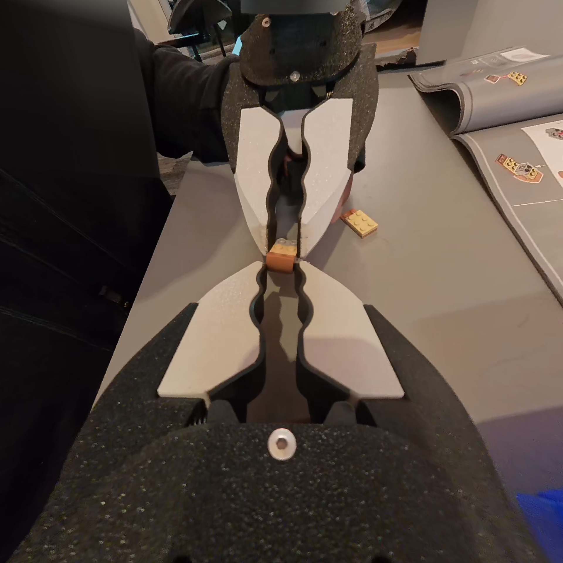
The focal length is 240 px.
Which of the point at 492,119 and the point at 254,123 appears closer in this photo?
the point at 254,123

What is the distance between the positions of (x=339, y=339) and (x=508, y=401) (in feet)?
0.400

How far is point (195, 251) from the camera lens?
0.240 metres

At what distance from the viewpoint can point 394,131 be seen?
0.874 feet

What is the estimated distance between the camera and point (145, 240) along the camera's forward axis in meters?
0.254

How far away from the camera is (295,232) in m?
0.223

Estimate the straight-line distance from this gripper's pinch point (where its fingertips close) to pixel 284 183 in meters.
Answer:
0.143

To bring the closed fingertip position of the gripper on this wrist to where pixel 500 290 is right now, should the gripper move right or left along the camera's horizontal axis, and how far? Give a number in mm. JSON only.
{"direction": "right", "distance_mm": 146}

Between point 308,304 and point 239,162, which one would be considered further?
point 239,162

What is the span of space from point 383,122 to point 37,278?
14.23 inches

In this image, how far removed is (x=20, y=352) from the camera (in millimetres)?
150

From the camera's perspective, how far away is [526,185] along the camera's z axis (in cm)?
18.8

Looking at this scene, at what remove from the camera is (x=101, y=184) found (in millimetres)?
214

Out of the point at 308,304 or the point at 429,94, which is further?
the point at 429,94

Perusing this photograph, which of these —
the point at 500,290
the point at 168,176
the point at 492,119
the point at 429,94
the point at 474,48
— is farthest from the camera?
the point at 168,176

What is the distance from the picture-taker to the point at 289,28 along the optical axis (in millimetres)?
140

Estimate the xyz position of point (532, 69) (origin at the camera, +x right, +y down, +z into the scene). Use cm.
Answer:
(22.0, -18.6, 20.7)

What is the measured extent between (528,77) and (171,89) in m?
0.350

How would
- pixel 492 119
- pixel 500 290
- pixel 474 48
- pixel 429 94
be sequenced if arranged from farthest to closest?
pixel 474 48
pixel 429 94
pixel 492 119
pixel 500 290

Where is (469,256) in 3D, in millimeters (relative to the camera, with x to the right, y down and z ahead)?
(138, -18, 173)

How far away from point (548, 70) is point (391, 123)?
0.409 feet

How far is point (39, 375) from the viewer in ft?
0.515

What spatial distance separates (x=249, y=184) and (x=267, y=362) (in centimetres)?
11.9

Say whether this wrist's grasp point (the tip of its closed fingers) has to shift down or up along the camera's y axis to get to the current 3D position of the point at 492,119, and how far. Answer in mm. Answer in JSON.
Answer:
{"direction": "up", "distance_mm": 140}

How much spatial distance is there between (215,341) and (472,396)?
0.481ft

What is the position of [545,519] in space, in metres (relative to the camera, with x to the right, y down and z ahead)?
(0.089, 0.080, 0.080)

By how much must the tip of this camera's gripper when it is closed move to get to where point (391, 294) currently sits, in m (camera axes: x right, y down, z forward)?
(0.081, 0.019, 0.028)
